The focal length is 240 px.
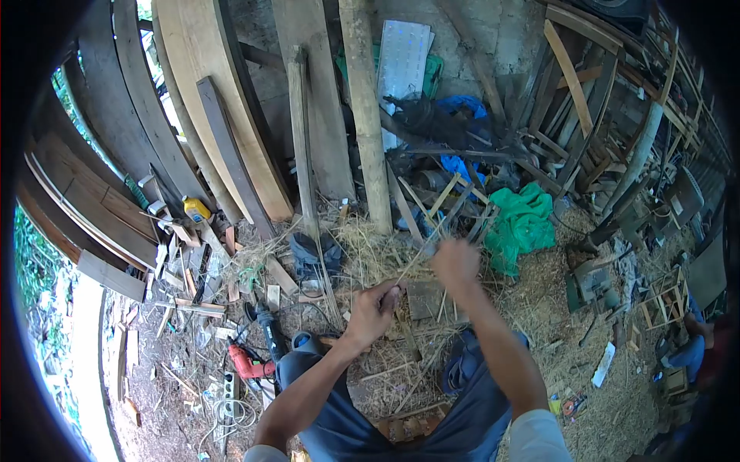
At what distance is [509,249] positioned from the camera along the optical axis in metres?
0.795

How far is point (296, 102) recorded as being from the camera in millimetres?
639

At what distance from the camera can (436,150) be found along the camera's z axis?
90.9 cm

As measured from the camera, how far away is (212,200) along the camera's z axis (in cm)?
106.1

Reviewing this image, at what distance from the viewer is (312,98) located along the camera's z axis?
725mm

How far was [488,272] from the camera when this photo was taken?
847mm

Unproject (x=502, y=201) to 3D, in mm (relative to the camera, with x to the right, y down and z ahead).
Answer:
(479, -140, 829)

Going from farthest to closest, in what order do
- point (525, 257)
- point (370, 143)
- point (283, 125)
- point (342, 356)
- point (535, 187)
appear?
point (283, 125) > point (525, 257) > point (535, 187) > point (370, 143) > point (342, 356)

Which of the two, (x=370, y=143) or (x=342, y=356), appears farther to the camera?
(x=370, y=143)

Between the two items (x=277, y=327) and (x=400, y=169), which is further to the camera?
(x=400, y=169)

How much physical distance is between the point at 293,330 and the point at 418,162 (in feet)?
3.100

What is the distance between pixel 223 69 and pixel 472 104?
121.3 cm

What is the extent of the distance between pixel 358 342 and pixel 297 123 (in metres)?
0.672

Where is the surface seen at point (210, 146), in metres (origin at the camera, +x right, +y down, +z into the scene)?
(-0.671, -0.361, 0.719)

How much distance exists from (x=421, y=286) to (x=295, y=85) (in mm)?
739

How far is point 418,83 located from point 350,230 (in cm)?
73.6

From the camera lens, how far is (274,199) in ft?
3.233

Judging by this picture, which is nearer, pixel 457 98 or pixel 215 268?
pixel 215 268

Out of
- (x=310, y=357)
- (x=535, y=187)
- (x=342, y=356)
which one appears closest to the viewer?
(x=342, y=356)

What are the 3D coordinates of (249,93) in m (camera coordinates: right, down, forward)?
(-0.479, -0.534, 0.664)

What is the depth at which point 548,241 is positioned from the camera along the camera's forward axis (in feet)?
2.564

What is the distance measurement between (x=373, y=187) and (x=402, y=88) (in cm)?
54.0

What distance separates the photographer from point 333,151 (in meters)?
0.916
